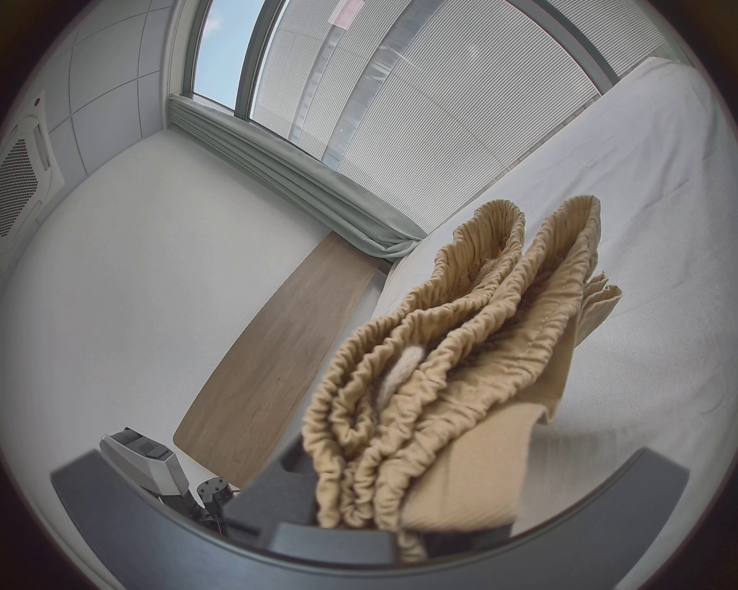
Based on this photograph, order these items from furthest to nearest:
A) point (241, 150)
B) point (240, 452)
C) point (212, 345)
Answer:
point (241, 150) → point (212, 345) → point (240, 452)

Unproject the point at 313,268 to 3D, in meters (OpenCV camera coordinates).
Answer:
(-0.311, -0.153, 1.112)

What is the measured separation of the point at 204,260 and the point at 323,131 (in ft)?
3.345

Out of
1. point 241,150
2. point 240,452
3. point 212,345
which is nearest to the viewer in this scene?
point 240,452

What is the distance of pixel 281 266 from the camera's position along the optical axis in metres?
1.060

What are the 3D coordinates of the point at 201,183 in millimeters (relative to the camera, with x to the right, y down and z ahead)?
(-1163, -785, 1021)

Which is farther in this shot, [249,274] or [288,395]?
[249,274]

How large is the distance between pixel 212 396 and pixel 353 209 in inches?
47.08

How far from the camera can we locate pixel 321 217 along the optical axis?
3.921 ft

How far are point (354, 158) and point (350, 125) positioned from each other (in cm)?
19.3

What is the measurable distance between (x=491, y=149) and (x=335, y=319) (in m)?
1.166

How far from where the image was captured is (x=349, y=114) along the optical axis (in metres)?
0.867

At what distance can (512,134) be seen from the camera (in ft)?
2.064

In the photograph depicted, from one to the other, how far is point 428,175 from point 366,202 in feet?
1.237

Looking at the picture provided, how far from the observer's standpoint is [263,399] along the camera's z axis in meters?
0.732

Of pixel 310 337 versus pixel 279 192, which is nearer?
pixel 310 337

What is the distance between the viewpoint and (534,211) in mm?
402

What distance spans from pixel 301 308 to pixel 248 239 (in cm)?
53.9

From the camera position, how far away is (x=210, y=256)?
895 millimetres

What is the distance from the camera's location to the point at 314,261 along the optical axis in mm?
1133

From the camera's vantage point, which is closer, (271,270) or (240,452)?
(240,452)

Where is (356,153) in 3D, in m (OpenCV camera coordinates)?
(-0.069, -0.843, 1.027)

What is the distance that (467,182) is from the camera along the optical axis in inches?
35.35
